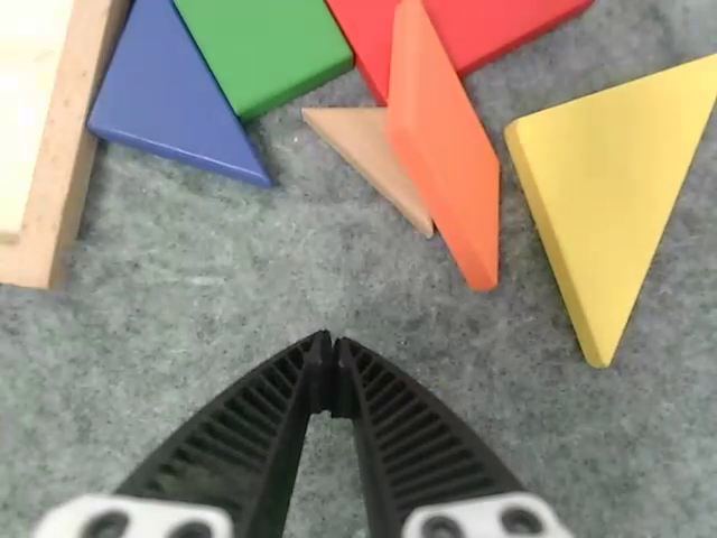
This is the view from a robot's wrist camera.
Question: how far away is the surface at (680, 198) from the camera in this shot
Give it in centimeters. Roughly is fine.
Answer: 14 cm

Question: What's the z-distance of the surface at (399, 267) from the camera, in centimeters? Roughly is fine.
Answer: 14 cm

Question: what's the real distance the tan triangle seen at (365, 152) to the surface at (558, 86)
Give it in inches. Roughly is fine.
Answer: 2 in

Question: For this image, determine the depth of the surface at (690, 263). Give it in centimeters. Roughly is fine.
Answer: 14 cm

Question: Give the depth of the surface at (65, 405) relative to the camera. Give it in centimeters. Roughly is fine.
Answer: 13 cm

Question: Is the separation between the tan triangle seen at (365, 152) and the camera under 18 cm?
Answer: yes

